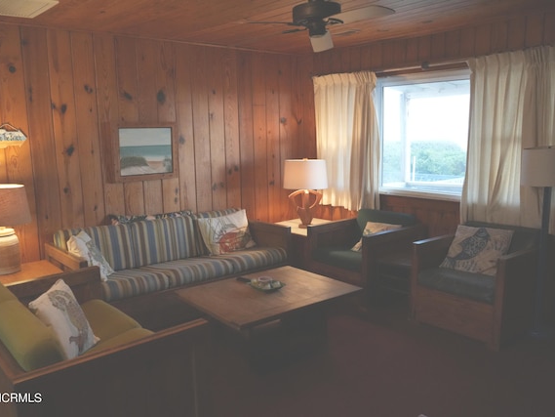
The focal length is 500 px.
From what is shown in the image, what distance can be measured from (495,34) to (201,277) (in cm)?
286

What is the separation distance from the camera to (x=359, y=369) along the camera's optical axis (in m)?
3.06

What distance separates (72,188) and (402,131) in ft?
9.67

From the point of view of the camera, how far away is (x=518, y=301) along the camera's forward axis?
3339 millimetres

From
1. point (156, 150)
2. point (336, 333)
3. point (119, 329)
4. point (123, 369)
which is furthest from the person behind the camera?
point (156, 150)

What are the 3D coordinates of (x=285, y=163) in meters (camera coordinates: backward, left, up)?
(-4.80, -0.07, 0.43)

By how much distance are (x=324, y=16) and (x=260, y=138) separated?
2589mm

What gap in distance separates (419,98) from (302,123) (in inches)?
50.9

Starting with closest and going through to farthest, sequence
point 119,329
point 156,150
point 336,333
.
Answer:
point 119,329 < point 336,333 < point 156,150

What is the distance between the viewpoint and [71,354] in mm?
2203

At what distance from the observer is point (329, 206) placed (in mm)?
5232

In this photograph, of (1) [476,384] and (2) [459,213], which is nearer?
(1) [476,384]

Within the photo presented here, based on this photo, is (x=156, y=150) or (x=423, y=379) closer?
(x=423, y=379)

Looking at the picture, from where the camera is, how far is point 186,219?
4358 mm

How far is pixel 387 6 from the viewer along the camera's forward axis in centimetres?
322

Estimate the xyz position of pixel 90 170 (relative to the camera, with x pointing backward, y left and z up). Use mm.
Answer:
(-3964, 1491, 303)

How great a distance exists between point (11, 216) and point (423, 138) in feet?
11.1

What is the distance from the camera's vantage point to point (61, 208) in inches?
151

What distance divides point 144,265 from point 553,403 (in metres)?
2.90

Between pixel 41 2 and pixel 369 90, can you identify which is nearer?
pixel 41 2

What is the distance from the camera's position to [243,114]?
4869 mm

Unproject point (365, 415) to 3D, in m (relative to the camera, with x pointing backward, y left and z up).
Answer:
(-2.58, -0.45, -1.06)

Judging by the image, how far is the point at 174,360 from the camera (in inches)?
81.1
